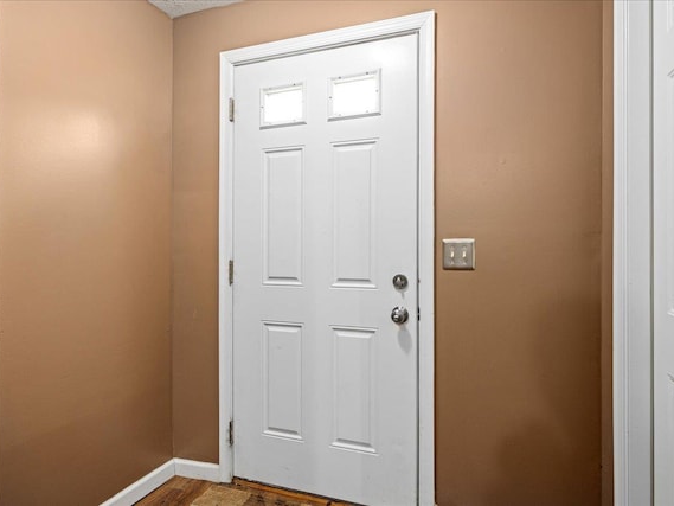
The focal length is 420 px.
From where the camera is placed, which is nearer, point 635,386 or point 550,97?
point 635,386

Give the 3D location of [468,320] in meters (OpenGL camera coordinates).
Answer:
(0.54, -0.28, -1.71)

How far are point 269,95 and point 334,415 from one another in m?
1.52

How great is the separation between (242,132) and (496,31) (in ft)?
3.93

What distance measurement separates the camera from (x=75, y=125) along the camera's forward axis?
5.64 feet

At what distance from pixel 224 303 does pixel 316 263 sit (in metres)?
0.53

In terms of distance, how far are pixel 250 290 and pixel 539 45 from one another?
5.26 feet

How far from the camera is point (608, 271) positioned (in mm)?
1428

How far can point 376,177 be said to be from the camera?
181 centimetres

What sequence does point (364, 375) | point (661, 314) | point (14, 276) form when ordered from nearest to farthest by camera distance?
point (661, 314)
point (14, 276)
point (364, 375)

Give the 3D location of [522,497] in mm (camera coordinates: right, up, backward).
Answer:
(729, -956, -1635)

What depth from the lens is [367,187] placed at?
1.82 meters

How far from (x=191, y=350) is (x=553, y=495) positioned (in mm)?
1720

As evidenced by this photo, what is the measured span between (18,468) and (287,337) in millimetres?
1065

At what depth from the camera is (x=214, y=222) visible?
6.91 ft

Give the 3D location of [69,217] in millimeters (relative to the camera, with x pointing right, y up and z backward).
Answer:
(-1061, 141, -1689)

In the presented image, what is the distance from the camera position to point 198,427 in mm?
2131

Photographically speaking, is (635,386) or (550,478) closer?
(635,386)

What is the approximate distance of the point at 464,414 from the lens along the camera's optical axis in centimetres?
171

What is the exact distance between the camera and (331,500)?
6.20ft

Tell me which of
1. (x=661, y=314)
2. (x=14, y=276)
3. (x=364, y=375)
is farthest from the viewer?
(x=364, y=375)

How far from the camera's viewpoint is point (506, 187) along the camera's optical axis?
5.42ft

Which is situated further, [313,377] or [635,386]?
[313,377]
